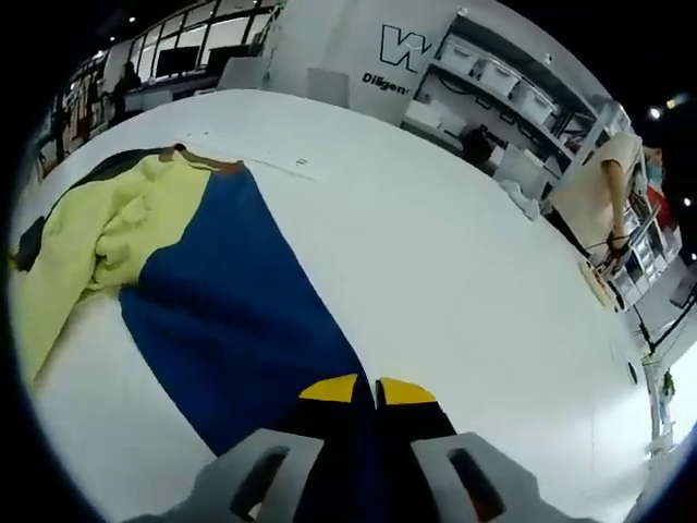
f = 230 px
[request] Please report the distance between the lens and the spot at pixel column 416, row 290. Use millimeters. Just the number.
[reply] 188
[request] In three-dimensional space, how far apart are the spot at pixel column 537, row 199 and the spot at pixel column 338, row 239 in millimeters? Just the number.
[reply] 1863
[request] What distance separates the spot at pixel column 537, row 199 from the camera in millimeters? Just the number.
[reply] 1334
